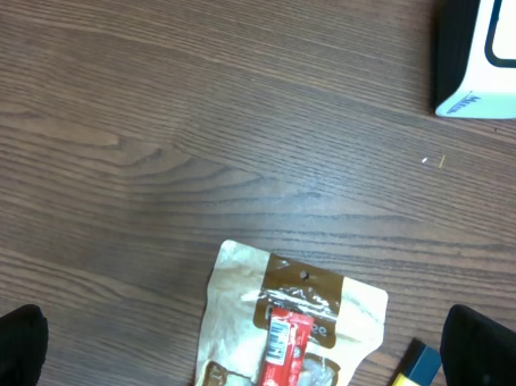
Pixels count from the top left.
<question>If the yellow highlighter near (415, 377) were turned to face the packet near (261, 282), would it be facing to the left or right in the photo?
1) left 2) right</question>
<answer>1) left</answer>
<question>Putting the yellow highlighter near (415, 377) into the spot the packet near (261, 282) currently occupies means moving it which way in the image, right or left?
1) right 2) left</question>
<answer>2) left</answer>
